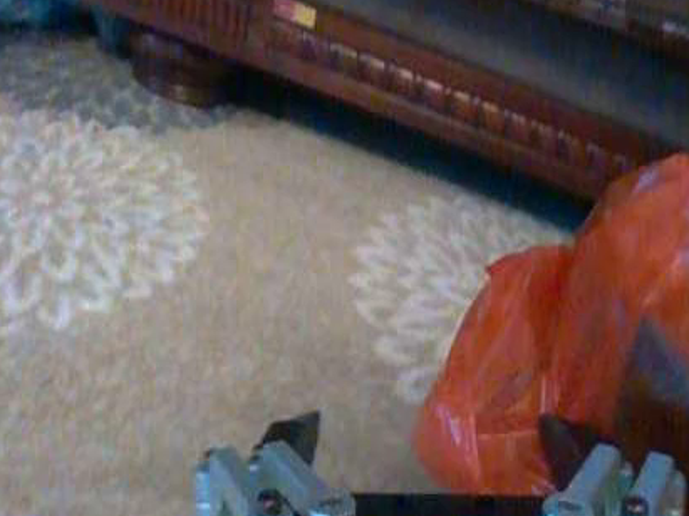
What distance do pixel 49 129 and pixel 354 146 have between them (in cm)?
40.6

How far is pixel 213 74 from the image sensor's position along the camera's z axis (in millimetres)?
826

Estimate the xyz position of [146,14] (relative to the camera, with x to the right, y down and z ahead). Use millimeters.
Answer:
(-265, -249, 771)

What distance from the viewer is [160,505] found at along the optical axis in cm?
39.8

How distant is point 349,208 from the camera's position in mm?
731

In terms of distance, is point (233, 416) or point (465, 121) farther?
point (465, 121)

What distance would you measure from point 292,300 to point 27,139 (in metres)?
0.357

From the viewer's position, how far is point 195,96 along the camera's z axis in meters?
0.832

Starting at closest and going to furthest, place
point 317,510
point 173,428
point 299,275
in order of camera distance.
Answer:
point 317,510
point 173,428
point 299,275

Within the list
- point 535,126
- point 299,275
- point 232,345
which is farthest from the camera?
point 535,126

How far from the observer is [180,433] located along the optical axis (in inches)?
17.39

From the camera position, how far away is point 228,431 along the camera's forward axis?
1.482ft

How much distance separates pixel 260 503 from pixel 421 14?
648 millimetres

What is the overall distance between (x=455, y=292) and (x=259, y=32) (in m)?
0.371

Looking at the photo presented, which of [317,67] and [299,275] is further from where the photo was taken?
[317,67]

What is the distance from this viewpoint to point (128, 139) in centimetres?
73.0

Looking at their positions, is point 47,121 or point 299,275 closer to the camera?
point 299,275

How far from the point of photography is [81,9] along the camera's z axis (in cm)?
91.6

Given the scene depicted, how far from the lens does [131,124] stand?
75.8 cm

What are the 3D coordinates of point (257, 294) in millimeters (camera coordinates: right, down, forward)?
(-87, 27, 575)

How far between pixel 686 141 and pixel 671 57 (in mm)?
95

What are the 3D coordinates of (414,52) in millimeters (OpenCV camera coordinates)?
(96, -206, 720)

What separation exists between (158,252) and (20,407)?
0.185 m
